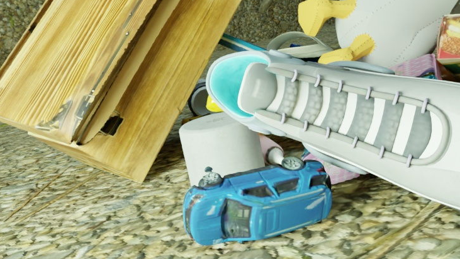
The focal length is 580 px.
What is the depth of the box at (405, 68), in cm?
61.6
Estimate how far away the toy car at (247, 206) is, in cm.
44.2
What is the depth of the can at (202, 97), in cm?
105.2
